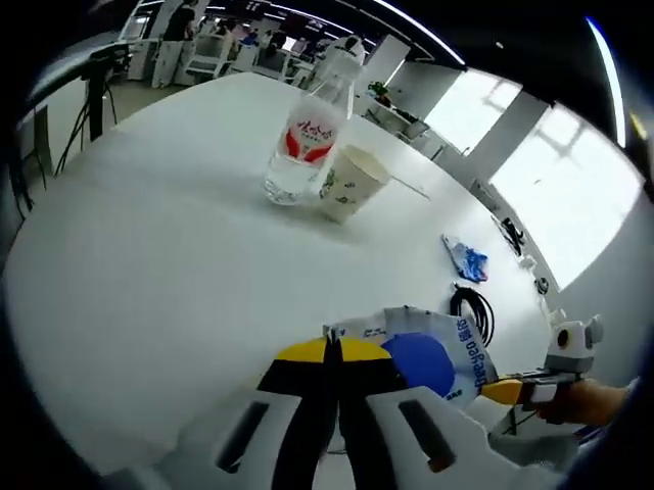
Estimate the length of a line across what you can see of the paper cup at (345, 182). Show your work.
Physical size ≈ 5.4 cm
Edge pixels: (332, 169), (365, 202)
Apparent size = sqrt((365 - 332)^2 + (202 - 169)^2) = 47 px
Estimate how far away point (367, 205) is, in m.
0.34
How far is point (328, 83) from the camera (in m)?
0.15
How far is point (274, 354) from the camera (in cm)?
13.9
